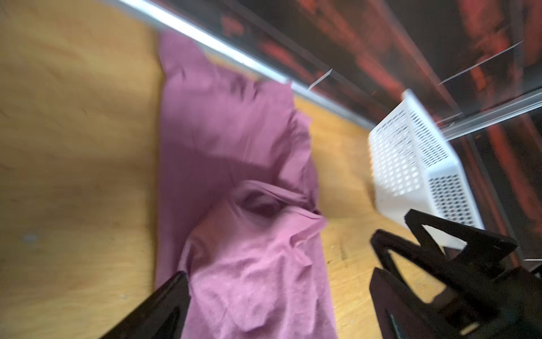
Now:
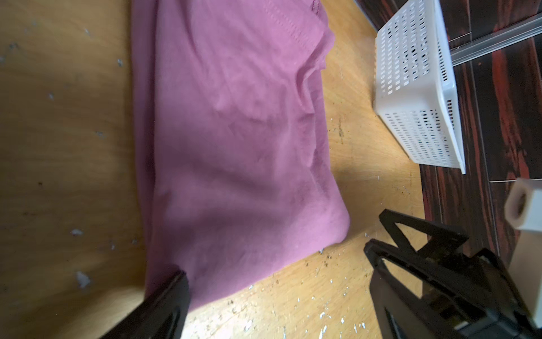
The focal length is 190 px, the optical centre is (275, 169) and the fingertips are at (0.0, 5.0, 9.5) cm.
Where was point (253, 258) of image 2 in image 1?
out of view
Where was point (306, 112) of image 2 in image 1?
[305, 265]
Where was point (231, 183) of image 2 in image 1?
out of view
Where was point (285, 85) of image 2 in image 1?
[282, 255]
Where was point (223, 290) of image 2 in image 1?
out of view
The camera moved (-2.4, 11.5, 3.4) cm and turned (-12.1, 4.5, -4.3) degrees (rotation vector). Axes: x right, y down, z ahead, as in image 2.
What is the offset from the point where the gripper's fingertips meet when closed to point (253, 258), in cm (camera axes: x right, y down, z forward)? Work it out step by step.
In image 1: out of view, so can't triangulate
Estimated depth ≈ 12.4 cm
Right of the camera ≈ -1.4 cm
Down from the camera ≈ 5.4 cm
From the fingertips = (right, down, depth) - fingertips = (-1.4, 5.4, 12.4) - (0.0, 5.0, 9.5) = (-1.4, 0.4, 2.9) cm
Between the fingers? no
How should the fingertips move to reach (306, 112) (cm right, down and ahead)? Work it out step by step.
In image 1: (305, 265)
Lens distortion: small, but non-square pixels can throw off triangulation
Estimated depth ≈ 18.7 cm
Right of the camera ≈ 3.1 cm
Down from the camera ≈ -5.3 cm
From the fingertips = (right, down, depth) - fingertips = (3.1, -5.3, 18.7) - (0.0, 5.0, 9.5) = (3.1, -10.3, 9.2) cm
Between the fingers? no
